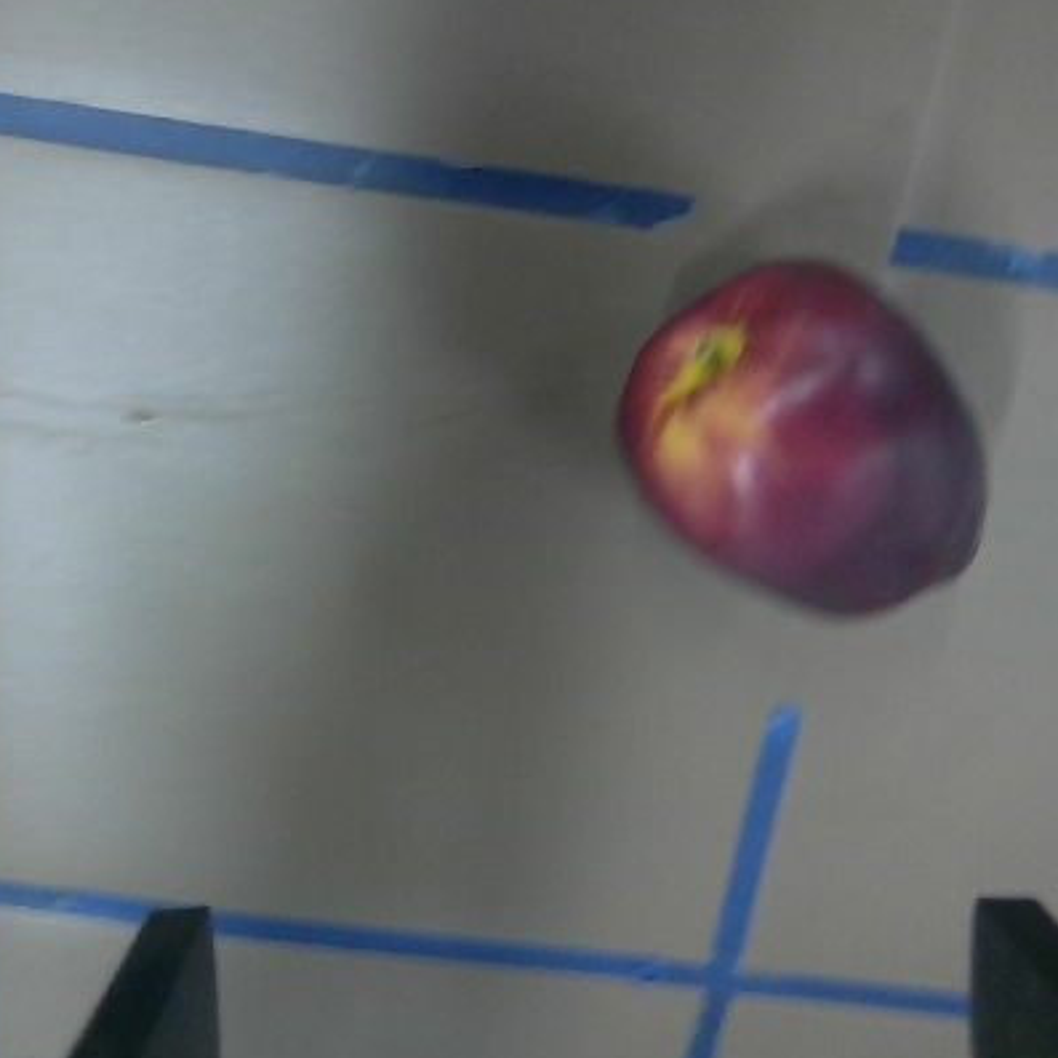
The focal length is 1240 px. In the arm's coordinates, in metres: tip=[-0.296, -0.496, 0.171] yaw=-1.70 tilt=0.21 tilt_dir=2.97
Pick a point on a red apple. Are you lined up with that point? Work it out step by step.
Red apple: pixel (798, 433)
Spot straight below the gripper: (544, 483)
Gap right in the image ≈ 0.056 m
Gap up in the image ≈ 0.026 m
Image right, in the arm's axes = (cos(yaw), sin(yaw)) = (cos(-1.70), sin(-1.70)) = (-0.129, -0.992)
Image up, in the arm's axes = (-sin(yaw), cos(yaw)) = (0.992, -0.129)
Move = gap right · image right + gap up · image up = 0.056 · (-0.129, -0.992) + 0.026 · (0.992, -0.129) = (0.019, -0.059) m
New position = tip + move = (-0.296, -0.496) + (0.019, -0.059) = (-0.277, -0.555) m
Distance to move = √(0.019² + (-0.059)²) = 0.062 m
Lined up (within 0.02 m)? 0.062 ≥ 0.02, so no
